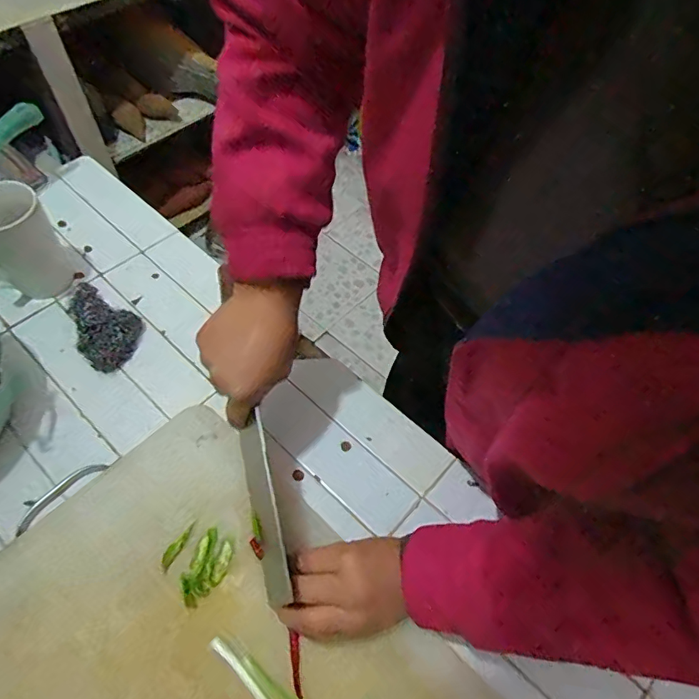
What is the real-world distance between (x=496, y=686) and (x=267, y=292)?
1.218ft

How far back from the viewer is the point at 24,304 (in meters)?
0.59

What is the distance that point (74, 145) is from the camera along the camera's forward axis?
1207 mm

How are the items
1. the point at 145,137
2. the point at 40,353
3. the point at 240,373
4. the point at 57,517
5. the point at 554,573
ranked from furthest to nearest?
the point at 145,137
the point at 40,353
the point at 57,517
the point at 240,373
the point at 554,573

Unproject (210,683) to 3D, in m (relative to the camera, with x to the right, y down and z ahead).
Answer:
(-0.109, 0.262, 0.383)

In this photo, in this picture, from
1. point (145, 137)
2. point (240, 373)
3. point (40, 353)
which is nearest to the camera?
point (240, 373)

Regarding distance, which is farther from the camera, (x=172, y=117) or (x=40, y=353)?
(x=172, y=117)

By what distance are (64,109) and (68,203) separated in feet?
1.89

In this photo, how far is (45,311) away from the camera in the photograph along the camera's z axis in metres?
0.58

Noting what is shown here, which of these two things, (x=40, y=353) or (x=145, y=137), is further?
(x=145, y=137)

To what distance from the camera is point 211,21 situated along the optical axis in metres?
1.27

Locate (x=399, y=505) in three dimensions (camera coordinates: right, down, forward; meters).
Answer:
(0.050, 0.155, 0.484)

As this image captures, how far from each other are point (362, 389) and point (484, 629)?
0.26 m

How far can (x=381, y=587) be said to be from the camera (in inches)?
14.77

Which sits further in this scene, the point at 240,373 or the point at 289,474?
the point at 289,474

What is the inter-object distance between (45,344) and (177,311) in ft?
0.48

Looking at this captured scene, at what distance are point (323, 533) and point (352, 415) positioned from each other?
129mm

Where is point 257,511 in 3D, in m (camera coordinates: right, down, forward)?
(-0.085, 0.150, 0.451)

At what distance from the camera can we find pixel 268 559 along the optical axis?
43.2 centimetres

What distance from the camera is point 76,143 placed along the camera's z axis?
120.2 cm

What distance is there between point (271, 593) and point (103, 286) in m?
0.41

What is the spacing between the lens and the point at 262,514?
450 mm

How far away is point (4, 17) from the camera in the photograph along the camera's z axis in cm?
90.7
